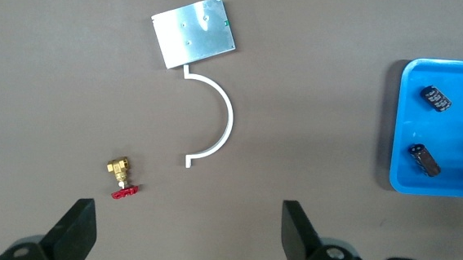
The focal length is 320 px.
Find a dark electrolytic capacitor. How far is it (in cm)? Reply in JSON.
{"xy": [431, 94], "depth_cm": 59.4}
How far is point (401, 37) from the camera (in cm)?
61.0
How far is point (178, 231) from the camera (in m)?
0.648
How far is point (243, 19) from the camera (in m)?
0.605
